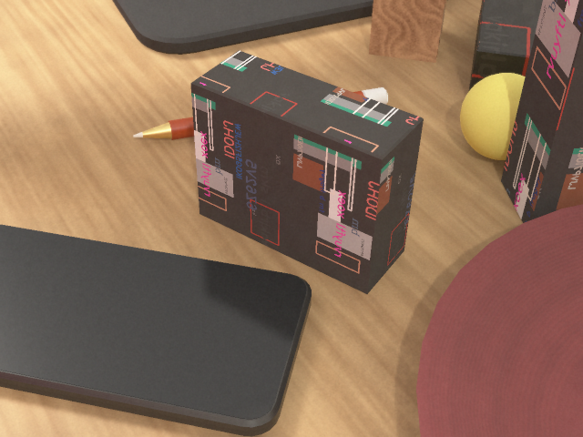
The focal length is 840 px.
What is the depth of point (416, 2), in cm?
43.9
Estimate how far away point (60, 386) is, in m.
0.28
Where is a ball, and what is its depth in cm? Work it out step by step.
Location: (491, 114)
Opposite edges: (479, 153), (497, 74)
Apparent size = √((497 - 479)² + (153 - 74)²) = 81 px
True size ≈ 3.6 cm
Depth = focal length · true size / apparent size = 840 · 3.6 / 81 = 37.3 cm
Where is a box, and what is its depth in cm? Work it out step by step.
Location: (305, 167)
Opposite edges: (194, 132), (409, 211)
Apparent size = √((409 - 194)² + (211 - 132)²) = 229 px
True size ≈ 9.0 cm
Depth = focal length · true size / apparent size = 840 · 9.0 / 229 = 33.0 cm
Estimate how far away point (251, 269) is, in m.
0.32
